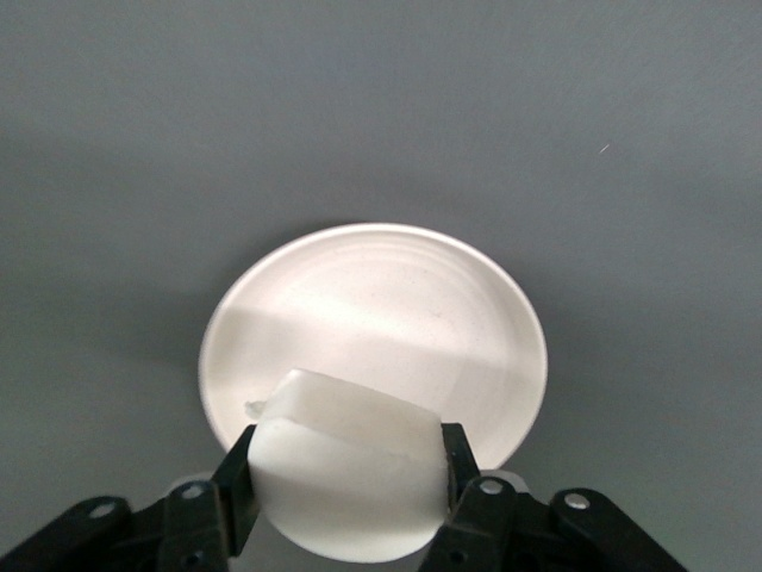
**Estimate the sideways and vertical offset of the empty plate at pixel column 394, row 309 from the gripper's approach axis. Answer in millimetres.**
Right 16 millimetres and up 42 millimetres

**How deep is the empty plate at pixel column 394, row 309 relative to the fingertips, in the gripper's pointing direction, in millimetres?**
About 111 millimetres

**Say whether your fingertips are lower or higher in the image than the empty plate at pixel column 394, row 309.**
Lower

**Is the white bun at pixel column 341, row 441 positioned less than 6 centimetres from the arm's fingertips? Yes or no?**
Yes

